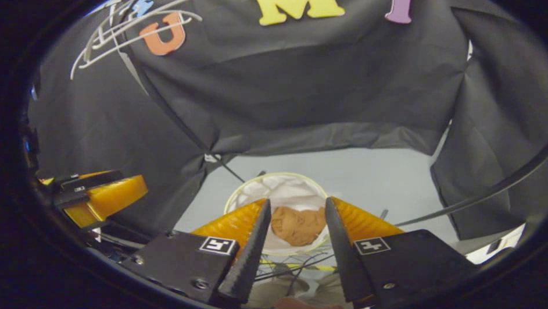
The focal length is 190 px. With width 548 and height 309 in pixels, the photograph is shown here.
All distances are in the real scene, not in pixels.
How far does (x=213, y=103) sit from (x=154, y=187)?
2.753ft

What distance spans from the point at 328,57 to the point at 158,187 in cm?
133.7

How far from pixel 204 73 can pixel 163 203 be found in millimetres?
1112

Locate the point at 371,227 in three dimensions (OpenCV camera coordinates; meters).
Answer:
(0.057, 0.052, 0.093)

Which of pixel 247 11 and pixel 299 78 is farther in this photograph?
pixel 299 78

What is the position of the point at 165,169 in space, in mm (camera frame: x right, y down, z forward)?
(-687, 116, 1028)

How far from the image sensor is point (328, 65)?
619 mm

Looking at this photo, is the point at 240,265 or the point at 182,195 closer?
the point at 240,265

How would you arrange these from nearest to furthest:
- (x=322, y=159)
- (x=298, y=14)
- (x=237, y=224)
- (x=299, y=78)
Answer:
(x=237, y=224) → (x=298, y=14) → (x=299, y=78) → (x=322, y=159)

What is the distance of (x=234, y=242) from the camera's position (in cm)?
8.2

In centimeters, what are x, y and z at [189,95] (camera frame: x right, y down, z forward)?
(-38.7, -28.4, 73.1)

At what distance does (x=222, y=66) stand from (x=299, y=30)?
1.094 ft

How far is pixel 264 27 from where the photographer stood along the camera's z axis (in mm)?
520

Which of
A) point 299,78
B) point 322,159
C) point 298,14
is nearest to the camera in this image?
point 298,14

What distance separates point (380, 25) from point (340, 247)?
726 millimetres

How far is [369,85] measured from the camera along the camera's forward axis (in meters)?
0.646

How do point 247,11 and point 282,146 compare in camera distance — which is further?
point 282,146

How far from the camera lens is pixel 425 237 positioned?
0.062 m

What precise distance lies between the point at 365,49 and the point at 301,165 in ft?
2.367

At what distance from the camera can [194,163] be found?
3.482 ft

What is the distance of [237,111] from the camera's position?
0.828 metres

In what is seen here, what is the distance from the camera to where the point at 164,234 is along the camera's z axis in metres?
0.079

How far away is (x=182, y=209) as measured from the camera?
1.303m
